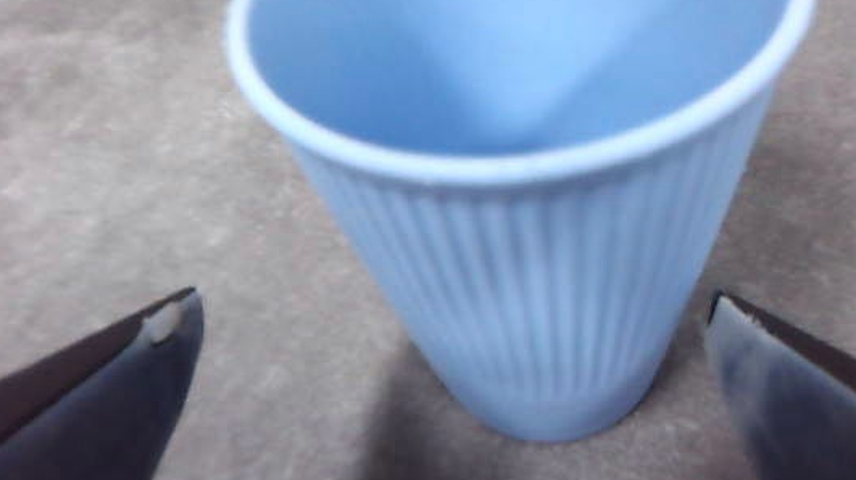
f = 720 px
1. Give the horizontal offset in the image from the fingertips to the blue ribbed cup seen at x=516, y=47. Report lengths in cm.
right: 1.2
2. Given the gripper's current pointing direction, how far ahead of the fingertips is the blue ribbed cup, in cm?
3.8
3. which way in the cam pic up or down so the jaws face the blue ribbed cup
up
